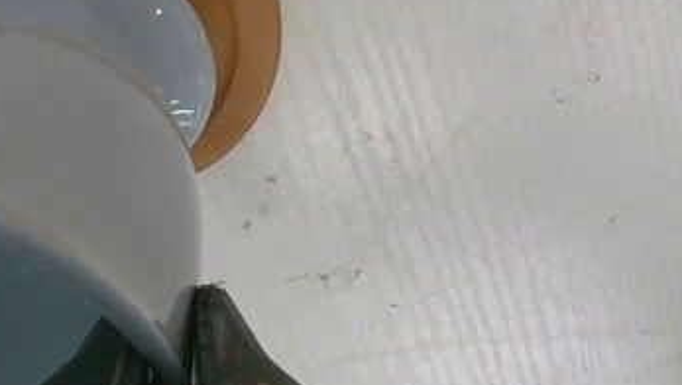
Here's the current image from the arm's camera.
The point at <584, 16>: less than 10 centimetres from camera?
Nope.
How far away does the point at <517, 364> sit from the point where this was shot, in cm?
About 27.1 centimetres.
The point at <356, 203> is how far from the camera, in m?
About 0.239 metres.
